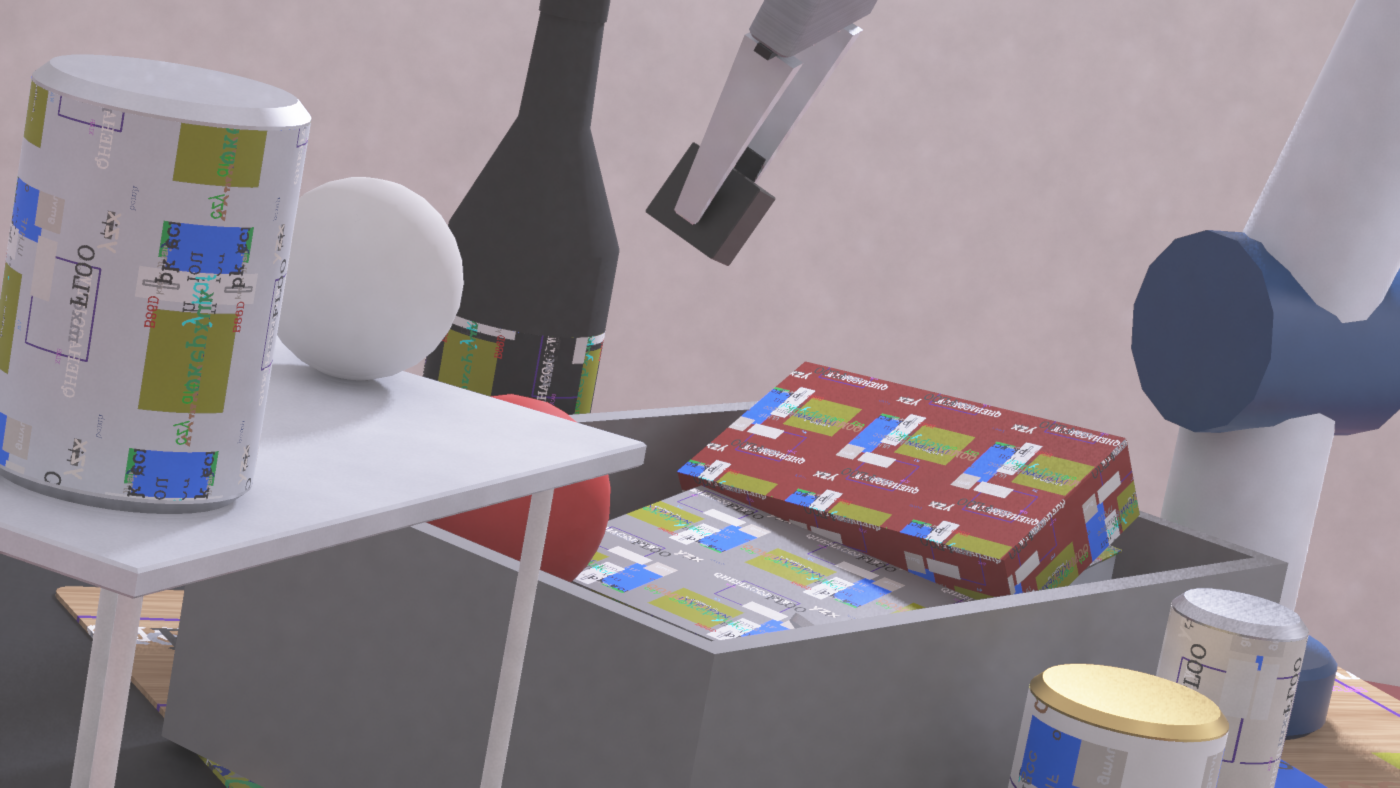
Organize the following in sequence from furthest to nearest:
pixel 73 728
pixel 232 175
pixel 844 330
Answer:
pixel 844 330
pixel 73 728
pixel 232 175

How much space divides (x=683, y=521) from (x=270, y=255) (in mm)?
551

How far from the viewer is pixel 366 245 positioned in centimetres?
109.0

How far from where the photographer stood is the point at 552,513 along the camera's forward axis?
1.332 meters

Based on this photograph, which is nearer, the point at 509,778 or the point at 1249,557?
the point at 509,778

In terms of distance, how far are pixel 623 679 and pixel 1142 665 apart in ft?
0.927

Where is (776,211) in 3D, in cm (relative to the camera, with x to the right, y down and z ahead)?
(9.2, -22.0, 423.8)

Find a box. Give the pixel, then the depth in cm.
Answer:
(926, 480), 146.1 cm

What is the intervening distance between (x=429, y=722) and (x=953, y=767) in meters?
0.201

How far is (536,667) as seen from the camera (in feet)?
4.089

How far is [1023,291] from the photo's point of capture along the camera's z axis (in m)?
4.263

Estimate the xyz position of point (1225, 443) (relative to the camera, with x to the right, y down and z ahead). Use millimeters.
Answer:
(246, 23, 1646)

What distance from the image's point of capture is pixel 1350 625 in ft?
14.298

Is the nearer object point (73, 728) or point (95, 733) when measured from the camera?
point (95, 733)

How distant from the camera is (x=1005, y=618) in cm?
132.7

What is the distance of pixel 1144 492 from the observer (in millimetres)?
4318

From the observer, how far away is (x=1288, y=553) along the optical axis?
1658mm

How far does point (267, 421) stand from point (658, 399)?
323.6 centimetres

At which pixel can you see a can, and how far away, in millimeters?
(145,281), 907 millimeters
